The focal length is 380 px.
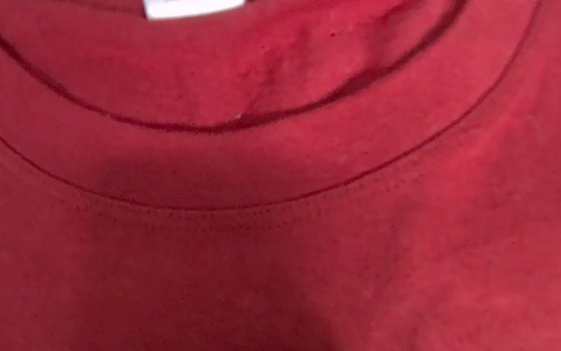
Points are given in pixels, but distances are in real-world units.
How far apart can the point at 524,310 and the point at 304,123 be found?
70mm

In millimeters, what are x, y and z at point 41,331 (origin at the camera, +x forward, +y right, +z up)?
(90, -64, -39)

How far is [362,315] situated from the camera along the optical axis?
3.84 inches

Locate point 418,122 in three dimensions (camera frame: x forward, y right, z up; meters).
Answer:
(0.110, 0.036, 0.013)

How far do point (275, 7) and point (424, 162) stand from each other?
0.06m

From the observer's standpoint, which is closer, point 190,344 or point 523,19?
point 190,344

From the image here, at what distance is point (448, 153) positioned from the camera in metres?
0.11

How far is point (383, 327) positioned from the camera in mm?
97

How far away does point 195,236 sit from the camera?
0.328 feet

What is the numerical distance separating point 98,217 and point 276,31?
0.07 m

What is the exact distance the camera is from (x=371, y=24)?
0.12 metres

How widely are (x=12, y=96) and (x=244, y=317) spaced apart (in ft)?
0.30

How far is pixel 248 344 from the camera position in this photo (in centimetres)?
9.5

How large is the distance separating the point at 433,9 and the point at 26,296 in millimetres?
138

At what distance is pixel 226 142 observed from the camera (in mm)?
106

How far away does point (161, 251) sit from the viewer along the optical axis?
9.8cm

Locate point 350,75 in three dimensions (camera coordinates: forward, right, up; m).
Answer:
(0.114, 0.019, 0.026)

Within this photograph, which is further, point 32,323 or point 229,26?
point 229,26

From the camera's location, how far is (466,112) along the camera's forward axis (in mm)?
112

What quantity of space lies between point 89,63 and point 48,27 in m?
0.02
